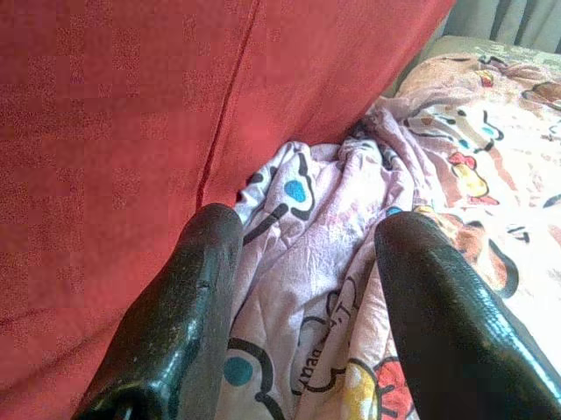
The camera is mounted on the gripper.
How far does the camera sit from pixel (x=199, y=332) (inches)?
The camera is 2.3 inches from pixel (x=199, y=332).
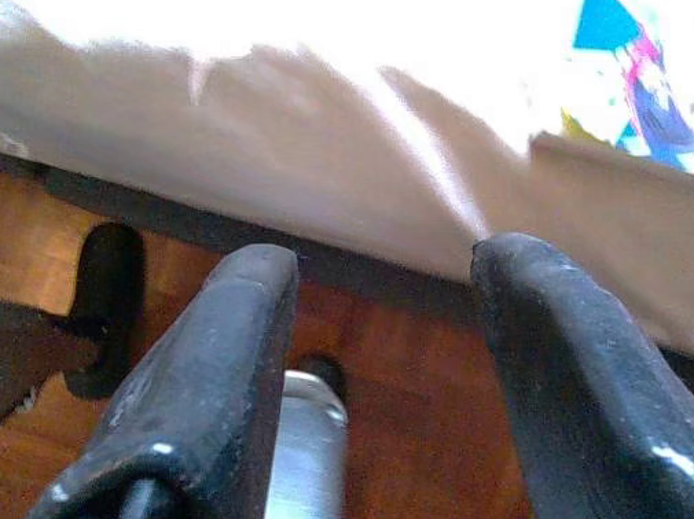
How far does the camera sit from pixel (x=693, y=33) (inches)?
The camera is 9.5 inches from pixel (x=693, y=33).
